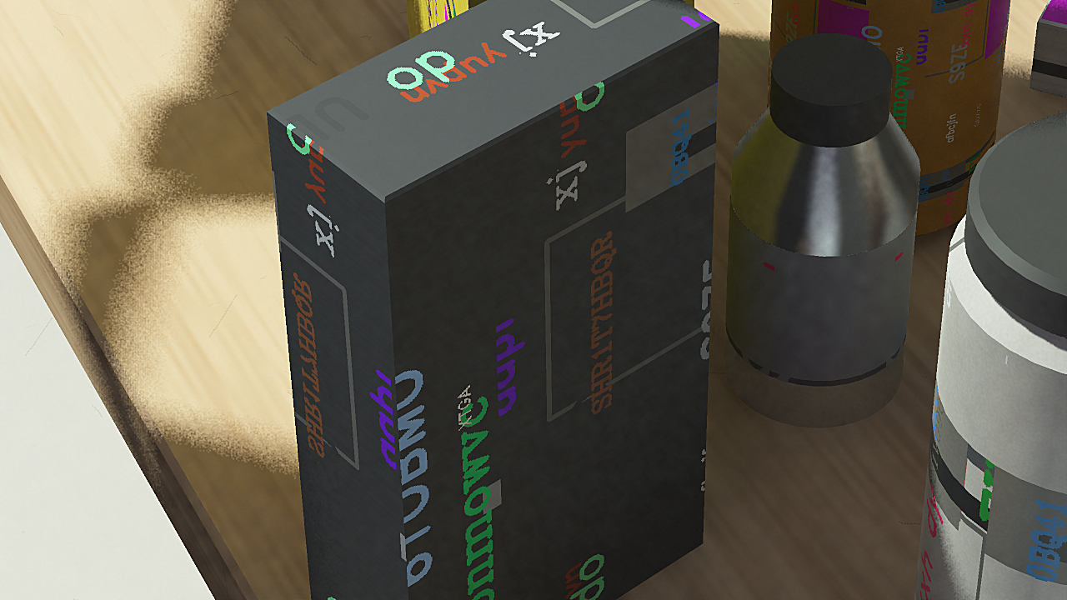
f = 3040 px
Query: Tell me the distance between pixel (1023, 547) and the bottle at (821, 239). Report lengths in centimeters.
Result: around 12.3 cm
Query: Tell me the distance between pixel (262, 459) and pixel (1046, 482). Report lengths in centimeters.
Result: around 23.4 cm
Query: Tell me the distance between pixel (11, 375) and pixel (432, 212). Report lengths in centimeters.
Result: around 138.1 cm
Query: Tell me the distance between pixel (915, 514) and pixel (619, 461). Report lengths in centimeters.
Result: around 9.5 cm
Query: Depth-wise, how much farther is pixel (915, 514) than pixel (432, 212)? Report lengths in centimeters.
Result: around 14.8 cm
